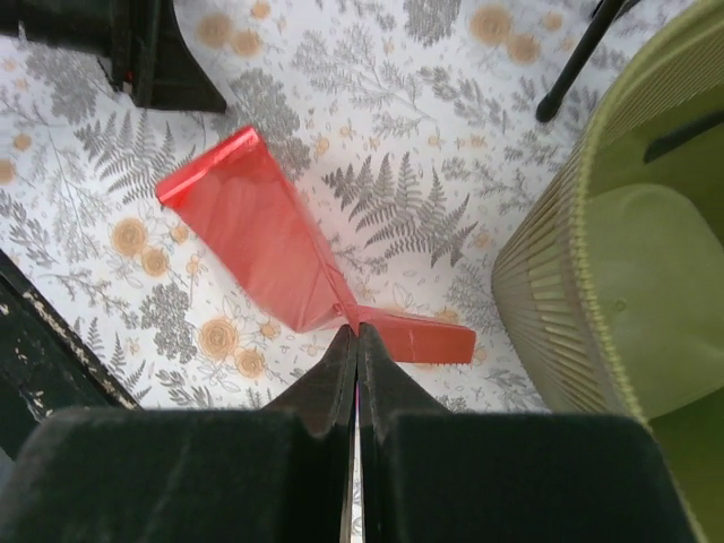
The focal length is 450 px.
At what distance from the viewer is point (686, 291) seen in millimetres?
390

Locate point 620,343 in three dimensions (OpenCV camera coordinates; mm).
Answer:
(231, 60, 394)

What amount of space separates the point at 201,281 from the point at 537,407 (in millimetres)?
349

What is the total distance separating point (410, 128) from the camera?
1.438 feet

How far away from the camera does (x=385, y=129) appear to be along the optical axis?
0.44 metres

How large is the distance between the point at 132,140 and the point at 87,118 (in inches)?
2.47

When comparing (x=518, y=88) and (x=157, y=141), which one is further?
(x=157, y=141)

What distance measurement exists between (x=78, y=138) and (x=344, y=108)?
297 millimetres

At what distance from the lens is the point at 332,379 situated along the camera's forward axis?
9.6cm

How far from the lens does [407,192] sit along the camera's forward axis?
434 mm

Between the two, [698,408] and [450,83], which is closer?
[698,408]

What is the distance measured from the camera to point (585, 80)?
16.53 inches

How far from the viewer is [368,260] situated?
1.427 feet

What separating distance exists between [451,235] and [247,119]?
0.797 ft

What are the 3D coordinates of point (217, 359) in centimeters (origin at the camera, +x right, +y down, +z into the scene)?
(-14.6, 8.3, 44.8)

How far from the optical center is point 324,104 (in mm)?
451

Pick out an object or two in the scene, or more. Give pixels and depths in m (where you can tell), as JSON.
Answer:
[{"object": "bag", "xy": [253, 226], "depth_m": 0.414}, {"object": "bin", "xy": [554, 272]}]

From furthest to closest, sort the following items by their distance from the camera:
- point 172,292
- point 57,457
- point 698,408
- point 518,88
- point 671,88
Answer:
point 172,292 > point 518,88 > point 698,408 > point 671,88 > point 57,457
